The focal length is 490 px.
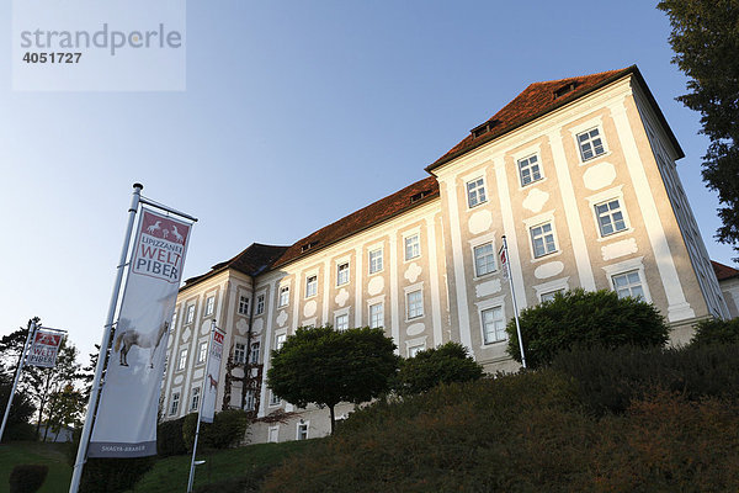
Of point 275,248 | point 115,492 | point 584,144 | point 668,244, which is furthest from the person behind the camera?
point 275,248

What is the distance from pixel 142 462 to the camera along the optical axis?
1298 centimetres

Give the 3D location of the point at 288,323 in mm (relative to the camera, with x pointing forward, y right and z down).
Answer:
(33875, -5556, 5301)

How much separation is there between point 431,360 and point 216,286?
81.0ft

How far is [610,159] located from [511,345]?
10.2 meters

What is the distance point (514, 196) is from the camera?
23.6 metres

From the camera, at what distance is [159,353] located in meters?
9.98

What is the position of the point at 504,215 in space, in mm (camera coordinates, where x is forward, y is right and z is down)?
(23562, 6461, -1505)

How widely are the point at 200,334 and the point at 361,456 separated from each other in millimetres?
31607

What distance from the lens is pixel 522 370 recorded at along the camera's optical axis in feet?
40.0

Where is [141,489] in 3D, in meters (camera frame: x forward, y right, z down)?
(17.03, -7.91, 8.42)

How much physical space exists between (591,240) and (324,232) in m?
23.1

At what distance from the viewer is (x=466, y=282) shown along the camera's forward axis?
77.9ft

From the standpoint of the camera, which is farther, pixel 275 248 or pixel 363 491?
pixel 275 248

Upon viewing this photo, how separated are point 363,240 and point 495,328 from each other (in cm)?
1243

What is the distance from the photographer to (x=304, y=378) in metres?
19.2

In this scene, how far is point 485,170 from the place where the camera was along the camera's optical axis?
25.4 meters

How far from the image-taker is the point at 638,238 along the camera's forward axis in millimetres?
19219

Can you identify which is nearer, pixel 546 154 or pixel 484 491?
pixel 484 491

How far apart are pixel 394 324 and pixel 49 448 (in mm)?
30867

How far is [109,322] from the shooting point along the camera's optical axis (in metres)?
9.91

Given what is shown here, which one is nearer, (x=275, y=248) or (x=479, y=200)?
(x=479, y=200)

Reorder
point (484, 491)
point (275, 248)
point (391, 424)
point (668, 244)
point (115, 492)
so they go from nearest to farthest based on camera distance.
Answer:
point (484, 491), point (391, 424), point (115, 492), point (668, 244), point (275, 248)
